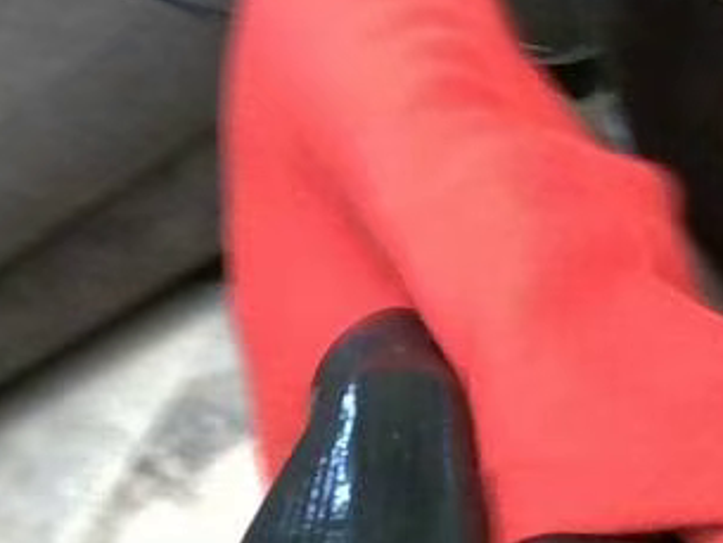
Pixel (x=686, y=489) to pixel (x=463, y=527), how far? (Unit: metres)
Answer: About 0.015 metres.
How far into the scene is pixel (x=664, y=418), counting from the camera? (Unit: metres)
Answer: I'd estimate 0.064 metres.
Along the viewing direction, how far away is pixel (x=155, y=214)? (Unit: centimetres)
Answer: About 98.2 centimetres from the camera.
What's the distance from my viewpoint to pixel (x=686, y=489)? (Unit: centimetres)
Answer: It's roughly 5.9 centimetres from the lens.
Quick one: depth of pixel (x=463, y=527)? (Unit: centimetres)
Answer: 5.7 centimetres.
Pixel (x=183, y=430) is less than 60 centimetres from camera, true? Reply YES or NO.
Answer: NO
